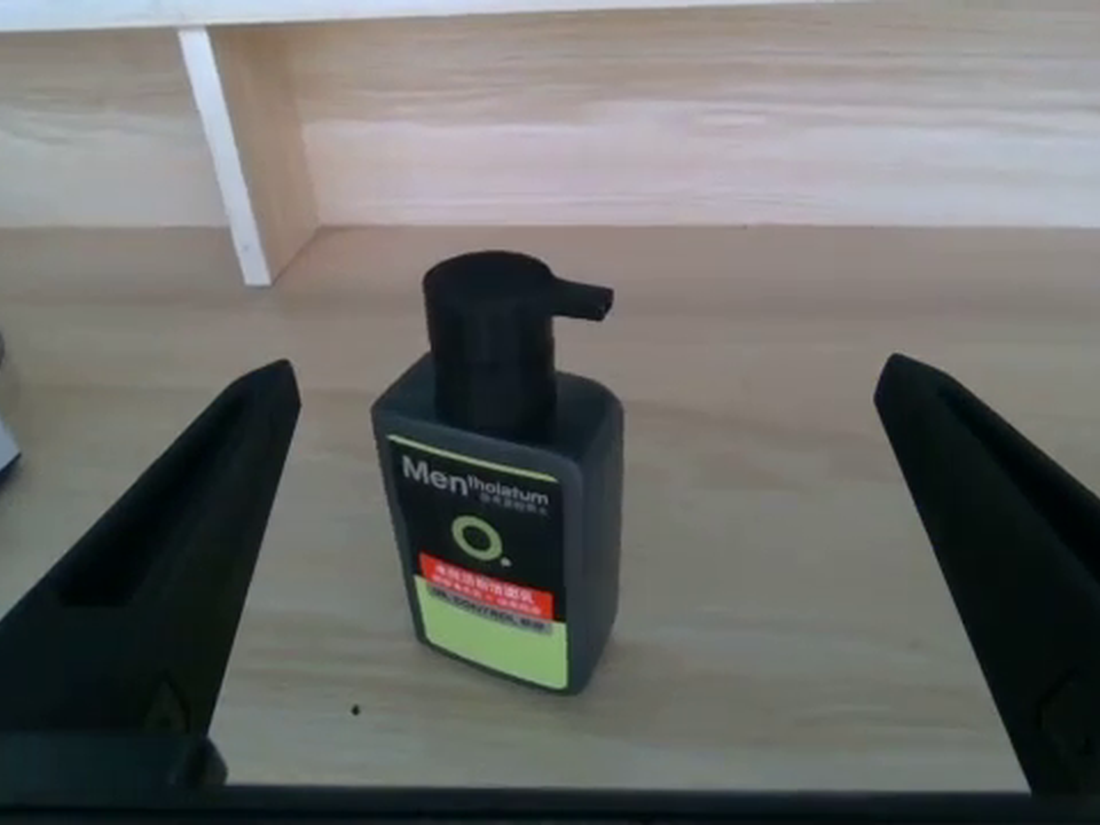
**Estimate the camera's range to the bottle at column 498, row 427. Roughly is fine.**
It's 20 cm away.

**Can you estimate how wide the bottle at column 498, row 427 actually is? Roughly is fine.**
About 7 cm, judging by the image.

